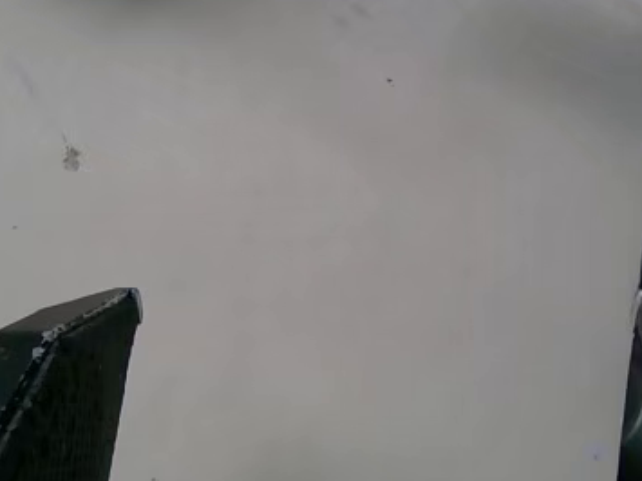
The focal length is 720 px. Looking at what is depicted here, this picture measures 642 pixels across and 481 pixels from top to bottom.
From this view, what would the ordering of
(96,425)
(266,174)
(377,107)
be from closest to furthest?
1. (96,425)
2. (266,174)
3. (377,107)

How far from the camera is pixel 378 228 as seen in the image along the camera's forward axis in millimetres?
187

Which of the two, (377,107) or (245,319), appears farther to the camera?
(377,107)

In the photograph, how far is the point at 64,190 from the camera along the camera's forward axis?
152 millimetres

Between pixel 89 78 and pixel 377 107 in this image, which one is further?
pixel 377 107

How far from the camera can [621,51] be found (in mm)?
307

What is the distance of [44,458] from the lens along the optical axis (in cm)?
6.9

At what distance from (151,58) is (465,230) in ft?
0.321

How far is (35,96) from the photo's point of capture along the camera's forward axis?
0.528ft

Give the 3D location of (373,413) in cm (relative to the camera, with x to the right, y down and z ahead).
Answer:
(1.1, 3.7, 15.4)

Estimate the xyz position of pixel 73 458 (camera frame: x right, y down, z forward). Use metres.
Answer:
(-0.027, 0.023, 0.075)

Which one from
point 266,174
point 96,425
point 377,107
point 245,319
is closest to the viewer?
point 96,425

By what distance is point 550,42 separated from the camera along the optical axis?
28.1 cm

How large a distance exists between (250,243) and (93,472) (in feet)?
0.289

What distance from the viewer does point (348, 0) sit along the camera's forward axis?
0.235 metres

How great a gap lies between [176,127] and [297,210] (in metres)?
0.036

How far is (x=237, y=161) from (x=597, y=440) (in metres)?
0.118

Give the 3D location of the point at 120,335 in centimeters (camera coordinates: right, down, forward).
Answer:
(-2.7, 1.3, 9.4)

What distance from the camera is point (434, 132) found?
221 millimetres

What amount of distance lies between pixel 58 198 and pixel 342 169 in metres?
0.076

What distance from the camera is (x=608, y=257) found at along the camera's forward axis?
0.229 m

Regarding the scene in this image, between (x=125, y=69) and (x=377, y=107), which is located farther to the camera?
(x=377, y=107)

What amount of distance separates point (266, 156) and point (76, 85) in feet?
0.159
